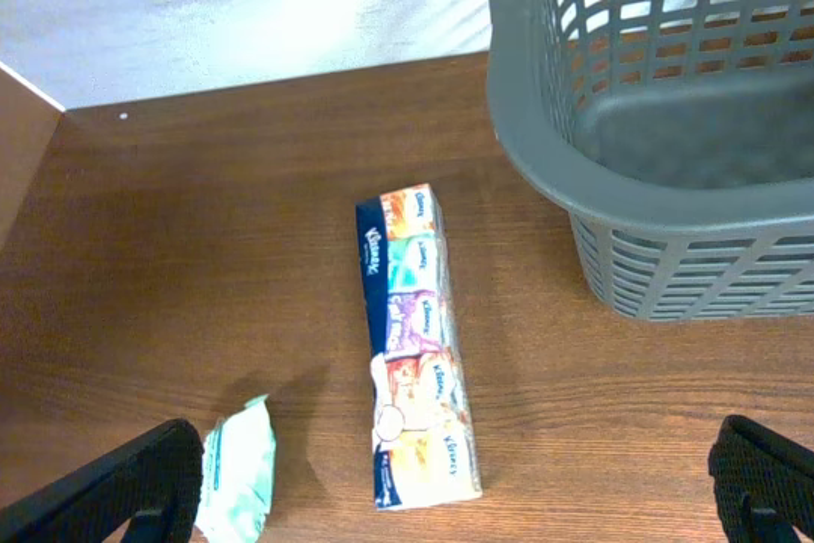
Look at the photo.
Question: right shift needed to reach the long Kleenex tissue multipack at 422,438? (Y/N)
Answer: N.

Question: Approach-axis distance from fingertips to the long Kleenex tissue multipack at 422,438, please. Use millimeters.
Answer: Roughly 198 millimeters.

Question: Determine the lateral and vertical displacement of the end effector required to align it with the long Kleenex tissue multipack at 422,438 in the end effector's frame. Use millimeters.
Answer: Left: 39 millimeters; down: 195 millimeters.

